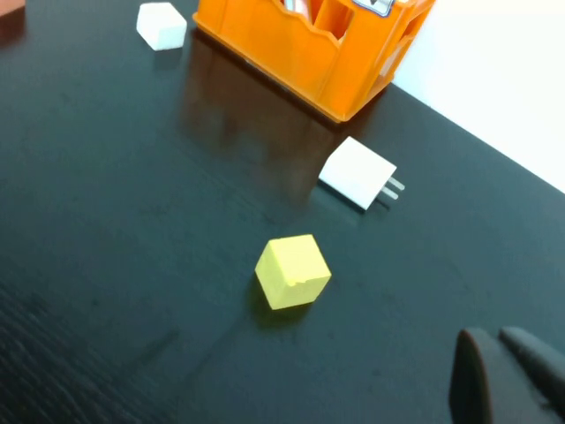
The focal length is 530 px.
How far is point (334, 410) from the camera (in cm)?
34.7
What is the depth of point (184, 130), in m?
0.46
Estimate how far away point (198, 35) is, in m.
0.56
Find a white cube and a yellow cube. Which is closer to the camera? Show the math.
White cube: pixel (161, 26), depth: about 50.5 cm
Yellow cube: pixel (293, 273), depth: about 35.7 cm
Compare the depths: 35.7 < 50.5
Closer to the camera: yellow cube
